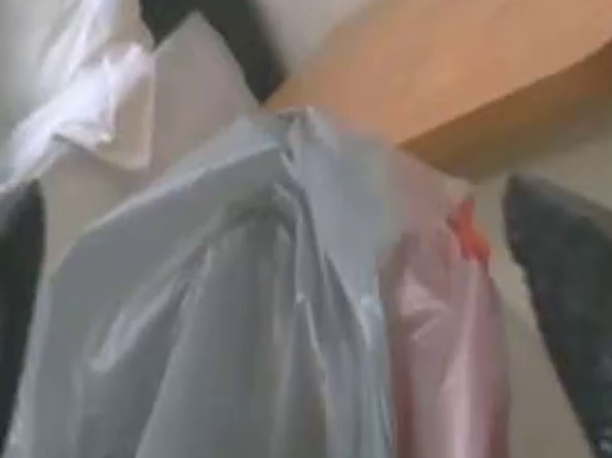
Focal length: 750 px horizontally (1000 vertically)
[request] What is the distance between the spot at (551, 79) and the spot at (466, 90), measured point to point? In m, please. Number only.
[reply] 0.057
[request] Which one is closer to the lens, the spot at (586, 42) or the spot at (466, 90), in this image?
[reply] spot at (586, 42)
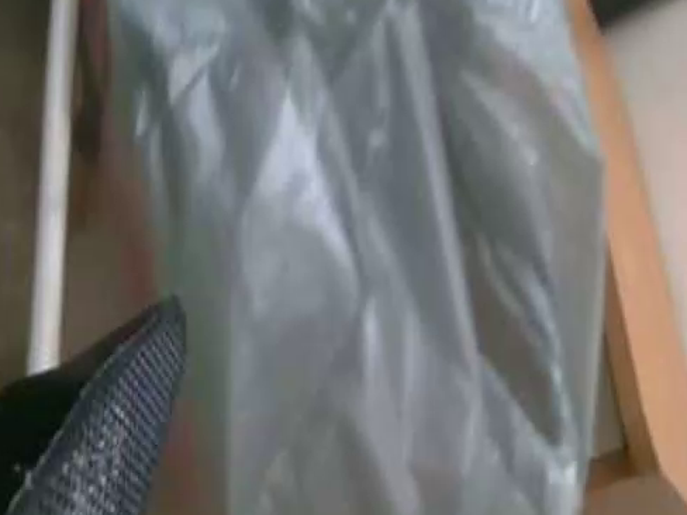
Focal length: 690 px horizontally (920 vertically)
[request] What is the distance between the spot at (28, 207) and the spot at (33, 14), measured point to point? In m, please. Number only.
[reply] 0.153
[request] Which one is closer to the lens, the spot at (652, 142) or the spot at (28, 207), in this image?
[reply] spot at (28, 207)
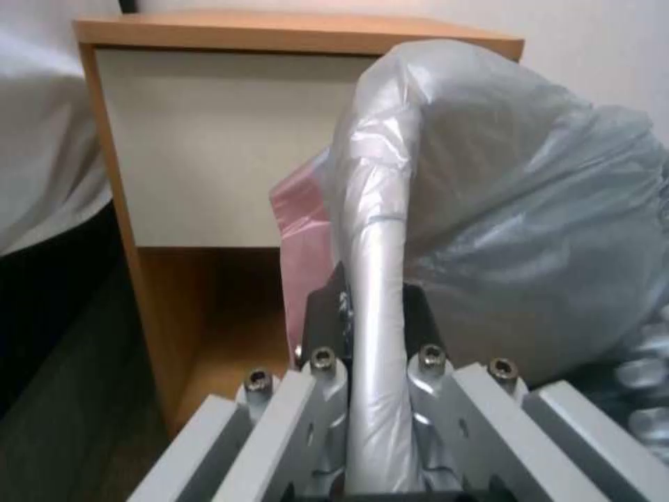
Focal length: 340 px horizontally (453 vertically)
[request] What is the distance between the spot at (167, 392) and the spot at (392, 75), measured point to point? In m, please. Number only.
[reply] 0.458
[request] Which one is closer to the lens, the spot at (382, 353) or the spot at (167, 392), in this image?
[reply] spot at (382, 353)
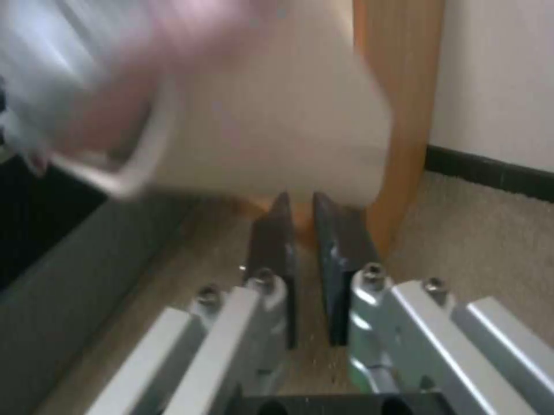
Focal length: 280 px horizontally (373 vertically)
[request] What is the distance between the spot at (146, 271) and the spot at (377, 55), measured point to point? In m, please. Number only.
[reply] 0.669
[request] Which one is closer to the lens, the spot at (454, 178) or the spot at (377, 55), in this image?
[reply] spot at (377, 55)
